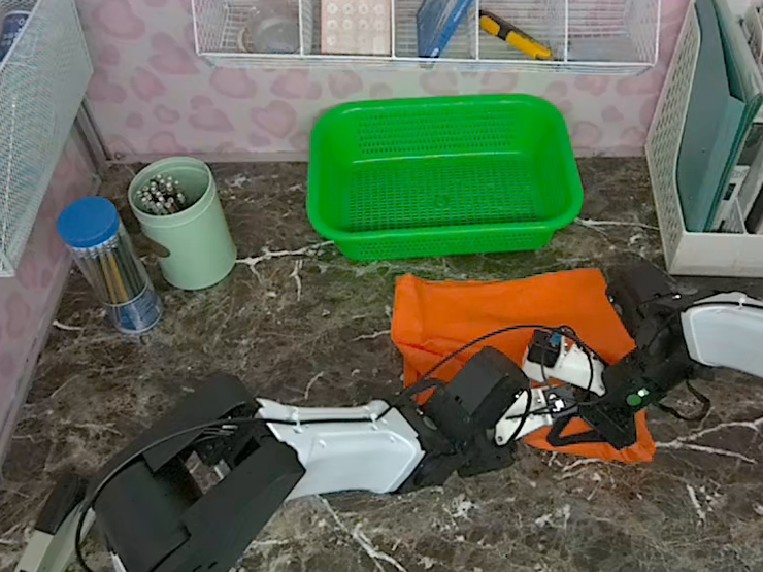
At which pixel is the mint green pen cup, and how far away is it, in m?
(177, 195), 0.954 m
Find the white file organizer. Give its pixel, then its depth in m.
(744, 135), 0.883 m
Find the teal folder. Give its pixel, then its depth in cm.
(722, 115), 88.2 cm
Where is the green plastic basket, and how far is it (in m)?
(404, 176), 1.208 m
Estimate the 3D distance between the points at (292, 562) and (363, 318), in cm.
31.8
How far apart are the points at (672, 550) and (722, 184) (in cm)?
43.0
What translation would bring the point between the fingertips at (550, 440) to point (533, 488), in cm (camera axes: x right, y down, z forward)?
-2.1, 5.1, -1.4
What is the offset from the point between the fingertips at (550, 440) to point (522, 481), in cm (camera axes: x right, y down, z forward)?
-3.4, 4.6, -0.9
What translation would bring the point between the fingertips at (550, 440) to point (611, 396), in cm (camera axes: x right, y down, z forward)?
5.5, -6.9, -7.3
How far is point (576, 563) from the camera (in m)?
0.841
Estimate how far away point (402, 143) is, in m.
1.215
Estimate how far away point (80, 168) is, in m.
1.232
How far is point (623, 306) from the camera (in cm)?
85.4
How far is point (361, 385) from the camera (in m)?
0.981
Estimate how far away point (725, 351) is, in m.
0.676
